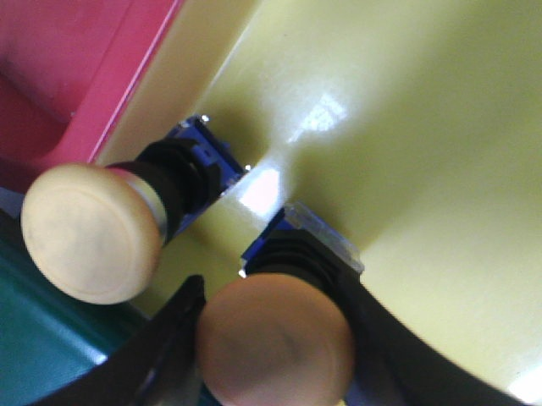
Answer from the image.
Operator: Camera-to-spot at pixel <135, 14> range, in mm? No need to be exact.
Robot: approximately 132mm
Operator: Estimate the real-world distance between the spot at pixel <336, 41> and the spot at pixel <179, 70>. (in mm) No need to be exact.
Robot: approximately 57mm
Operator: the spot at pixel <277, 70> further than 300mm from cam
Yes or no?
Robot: no
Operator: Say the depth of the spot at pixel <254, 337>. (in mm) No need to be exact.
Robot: approximately 87mm
